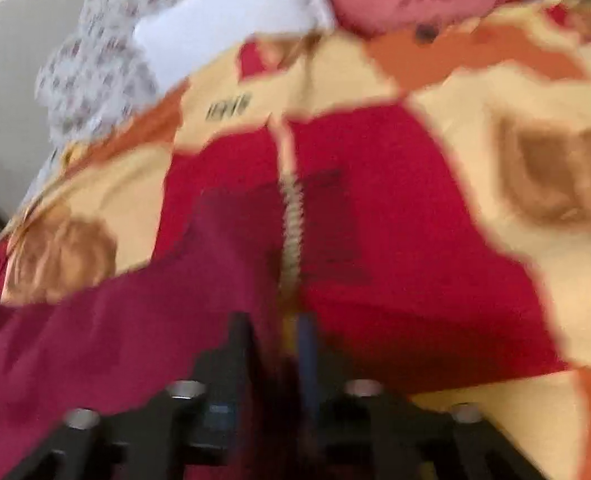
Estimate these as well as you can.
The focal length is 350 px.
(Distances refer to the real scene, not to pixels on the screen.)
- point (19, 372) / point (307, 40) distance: 449 mm.
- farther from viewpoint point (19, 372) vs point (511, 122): Point (511, 122).
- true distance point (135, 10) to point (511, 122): 783 mm.
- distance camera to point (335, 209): 252 mm.
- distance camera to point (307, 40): 375 mm.
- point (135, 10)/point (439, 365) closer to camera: Point (439, 365).
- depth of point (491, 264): 157 mm.
